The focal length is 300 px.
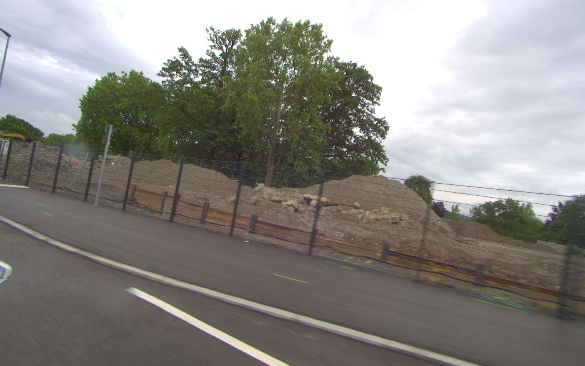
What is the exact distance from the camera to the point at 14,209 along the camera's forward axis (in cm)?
783

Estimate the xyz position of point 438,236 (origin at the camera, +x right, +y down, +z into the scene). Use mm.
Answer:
(8977, 2685, 18645)

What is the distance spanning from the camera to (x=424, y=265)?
907cm

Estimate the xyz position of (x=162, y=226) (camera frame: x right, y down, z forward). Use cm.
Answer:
(-381, 98, 870)

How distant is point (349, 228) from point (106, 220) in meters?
13.8

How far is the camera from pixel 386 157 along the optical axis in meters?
44.7

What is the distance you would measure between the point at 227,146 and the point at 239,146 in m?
1.68

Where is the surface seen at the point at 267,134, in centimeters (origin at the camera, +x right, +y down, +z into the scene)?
(-302, -632, 3464)

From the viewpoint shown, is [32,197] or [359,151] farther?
[359,151]

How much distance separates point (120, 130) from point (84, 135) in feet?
24.3

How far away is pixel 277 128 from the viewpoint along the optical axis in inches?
1430

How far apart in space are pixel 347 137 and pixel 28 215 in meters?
46.8

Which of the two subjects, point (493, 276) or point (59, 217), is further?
point (493, 276)

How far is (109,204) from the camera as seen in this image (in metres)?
12.4

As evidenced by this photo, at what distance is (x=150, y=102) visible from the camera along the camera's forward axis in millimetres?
41514

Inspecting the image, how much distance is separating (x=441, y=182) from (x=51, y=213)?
9.87 m

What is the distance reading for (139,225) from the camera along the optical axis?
27.1ft

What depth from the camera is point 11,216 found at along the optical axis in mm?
6990

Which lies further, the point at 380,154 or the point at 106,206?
the point at 380,154

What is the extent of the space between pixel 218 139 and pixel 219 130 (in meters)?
3.98

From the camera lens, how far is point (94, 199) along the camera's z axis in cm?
1360

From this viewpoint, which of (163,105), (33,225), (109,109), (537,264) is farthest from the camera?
(109,109)

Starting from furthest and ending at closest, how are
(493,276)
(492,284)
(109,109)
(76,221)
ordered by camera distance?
1. (109,109)
2. (493,276)
3. (492,284)
4. (76,221)
